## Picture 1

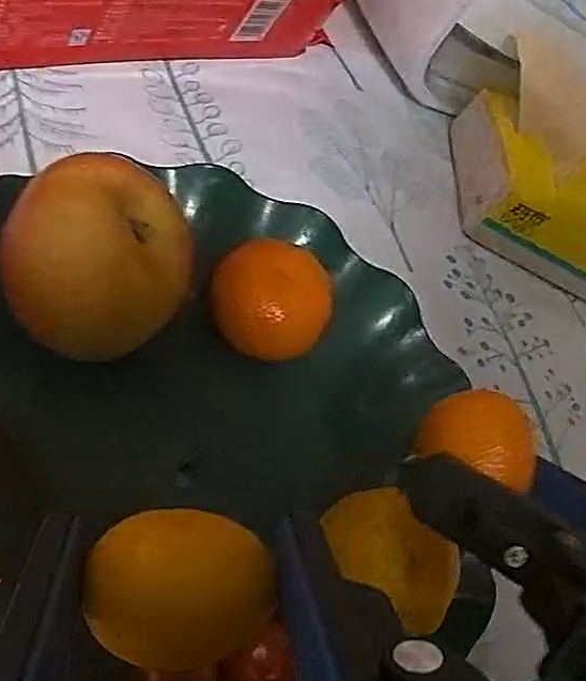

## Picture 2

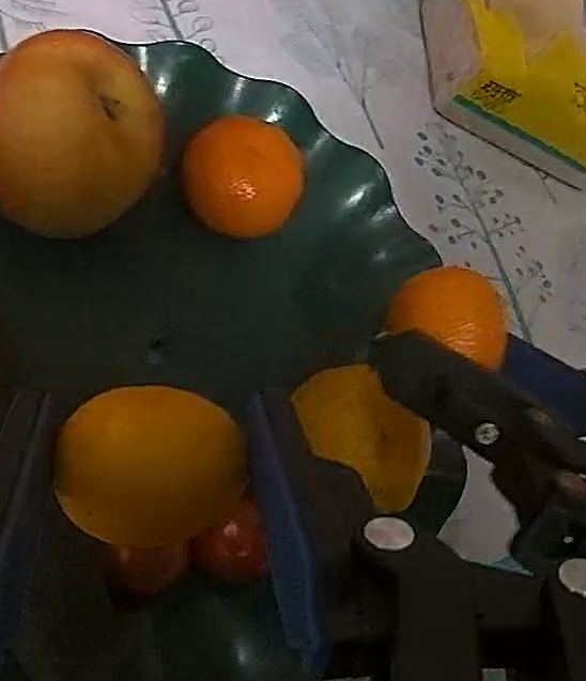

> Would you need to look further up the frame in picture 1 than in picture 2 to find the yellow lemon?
No
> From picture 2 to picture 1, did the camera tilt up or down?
Up
